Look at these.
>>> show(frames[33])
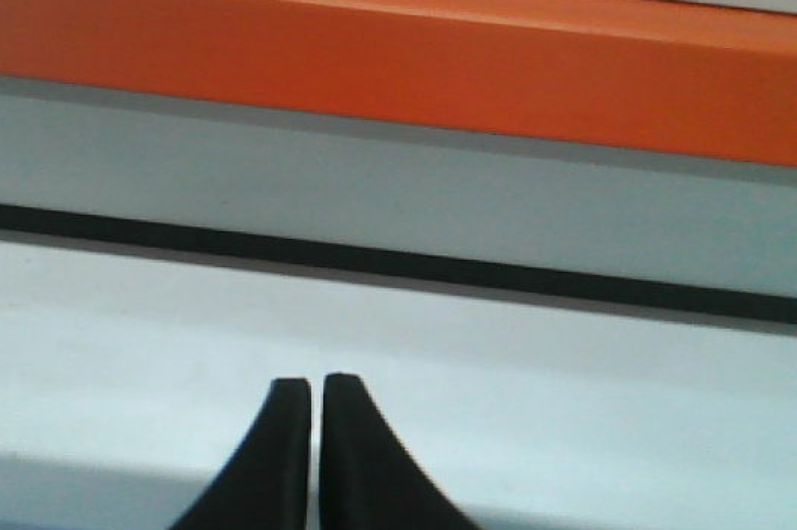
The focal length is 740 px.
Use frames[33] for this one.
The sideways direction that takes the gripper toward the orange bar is left.
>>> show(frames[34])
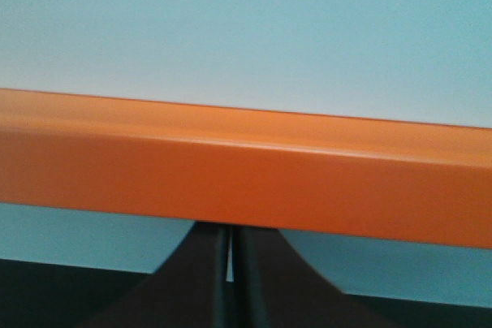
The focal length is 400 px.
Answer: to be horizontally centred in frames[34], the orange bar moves left.
